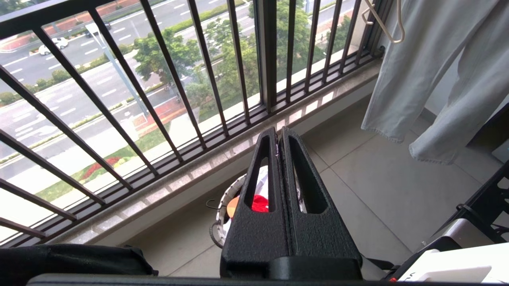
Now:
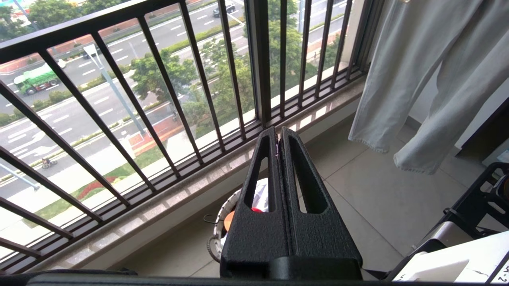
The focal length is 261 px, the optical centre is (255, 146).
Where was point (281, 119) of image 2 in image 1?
[286, 104]
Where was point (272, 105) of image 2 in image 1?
[278, 90]
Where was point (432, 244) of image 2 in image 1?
[444, 241]
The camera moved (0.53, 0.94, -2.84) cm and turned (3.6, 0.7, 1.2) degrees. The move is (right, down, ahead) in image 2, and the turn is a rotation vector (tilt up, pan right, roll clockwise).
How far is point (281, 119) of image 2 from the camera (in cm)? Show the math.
In image 1: (286, 104)
Lens distortion: small
Without the rotation = (286, 104) rotated by (-3.6, -0.7, -1.2) degrees = (282, 120)
Parallax in x = 282 - 281 = 1 px, too small to triangulate
Depth by eye: about 142.7 cm
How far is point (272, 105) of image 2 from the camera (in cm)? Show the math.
In image 1: (278, 90)
Lens distortion: small
Without the rotation = (278, 90) rotated by (-3.6, -0.7, -1.2) degrees = (274, 107)
Parallax in x = 274 - 272 = 2 px, too small to triangulate
Depth by eye: about 141.0 cm
